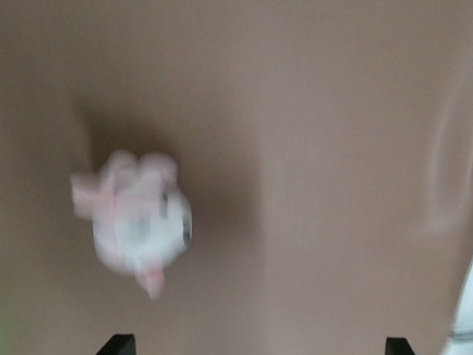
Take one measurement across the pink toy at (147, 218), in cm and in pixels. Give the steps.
Real span ≈ 11.3 cm
Opposite edges: (95, 246), (184, 199)
Apparent span = sqrt((184 - 95)^2 + (246 - 199)^2) = 101 px
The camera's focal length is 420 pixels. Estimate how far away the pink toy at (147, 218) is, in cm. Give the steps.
Depth = focal length * real span / apparent span = 420 * 11.3 / 101 = 47.0 cm
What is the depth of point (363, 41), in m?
0.524
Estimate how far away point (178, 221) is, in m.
0.490
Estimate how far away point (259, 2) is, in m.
0.487
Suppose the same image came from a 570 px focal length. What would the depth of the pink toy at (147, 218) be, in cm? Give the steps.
Depth = focal length * real span / apparent span = 570 * 11.3 / 101 = 63.8 cm
